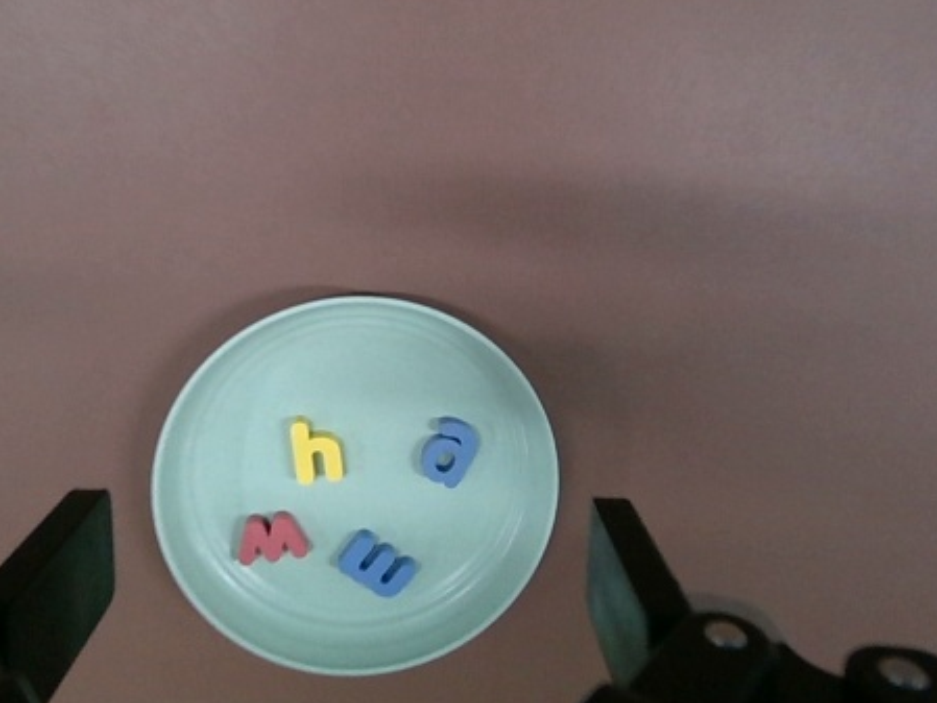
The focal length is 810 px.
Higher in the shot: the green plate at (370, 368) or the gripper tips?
the green plate at (370, 368)
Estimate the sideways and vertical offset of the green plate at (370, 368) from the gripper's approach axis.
0.007 m left, 0.028 m down
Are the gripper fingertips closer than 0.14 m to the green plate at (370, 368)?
no
